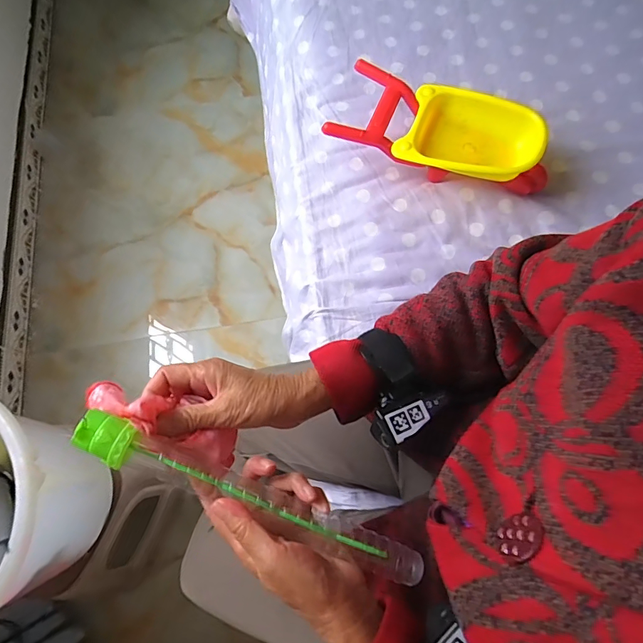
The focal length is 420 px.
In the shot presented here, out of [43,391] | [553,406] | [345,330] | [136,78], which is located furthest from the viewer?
[136,78]

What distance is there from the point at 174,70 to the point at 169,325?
897 mm

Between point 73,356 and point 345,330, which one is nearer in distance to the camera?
point 345,330

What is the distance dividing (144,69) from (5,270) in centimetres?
78.7

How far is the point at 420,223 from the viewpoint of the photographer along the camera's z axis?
59.4 centimetres

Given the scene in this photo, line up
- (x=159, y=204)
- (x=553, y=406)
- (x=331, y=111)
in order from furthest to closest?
(x=159, y=204)
(x=331, y=111)
(x=553, y=406)

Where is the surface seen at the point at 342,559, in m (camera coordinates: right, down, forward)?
(0.016, 0.174, 0.310)

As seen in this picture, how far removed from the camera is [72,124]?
1.28m

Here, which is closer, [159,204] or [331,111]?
[331,111]

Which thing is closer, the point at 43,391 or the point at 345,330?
the point at 345,330

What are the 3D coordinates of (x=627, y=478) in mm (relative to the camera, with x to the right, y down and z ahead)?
(135, 69, 186)

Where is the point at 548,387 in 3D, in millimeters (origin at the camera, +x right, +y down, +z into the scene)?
(138, 40, 256)

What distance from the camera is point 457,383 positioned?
0.36 m

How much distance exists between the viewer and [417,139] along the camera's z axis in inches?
22.30

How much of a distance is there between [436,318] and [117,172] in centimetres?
125.1

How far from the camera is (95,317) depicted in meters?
1.14

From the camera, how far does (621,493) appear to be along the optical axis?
0.19m

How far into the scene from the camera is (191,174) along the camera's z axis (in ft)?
4.10

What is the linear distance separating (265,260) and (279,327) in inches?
7.83

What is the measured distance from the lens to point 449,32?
679 millimetres

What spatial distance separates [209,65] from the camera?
4.537 ft

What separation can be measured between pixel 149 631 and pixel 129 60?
5.241 feet

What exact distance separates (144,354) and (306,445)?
2.567 ft
